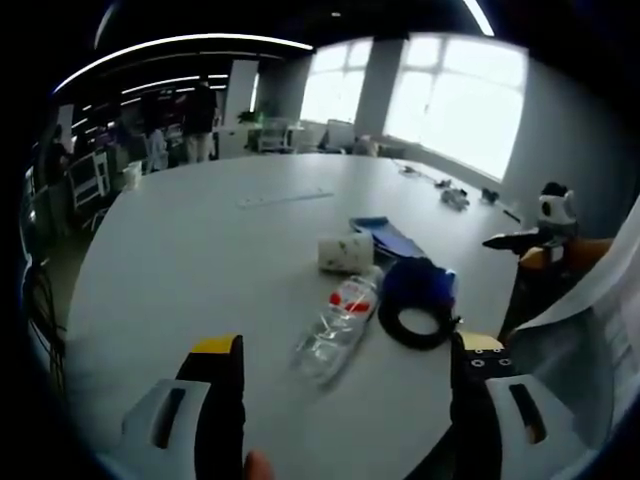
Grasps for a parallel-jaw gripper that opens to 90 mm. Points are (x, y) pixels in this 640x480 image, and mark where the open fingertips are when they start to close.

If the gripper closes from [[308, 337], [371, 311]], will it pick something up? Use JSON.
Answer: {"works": false, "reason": "too_narrow"}

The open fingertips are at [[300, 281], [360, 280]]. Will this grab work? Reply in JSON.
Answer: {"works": false, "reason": "misses"}

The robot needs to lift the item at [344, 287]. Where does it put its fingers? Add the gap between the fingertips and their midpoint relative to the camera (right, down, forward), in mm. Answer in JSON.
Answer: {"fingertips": [[316, 310], [369, 341]], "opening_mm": 72, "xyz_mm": [2, 92, 233]}

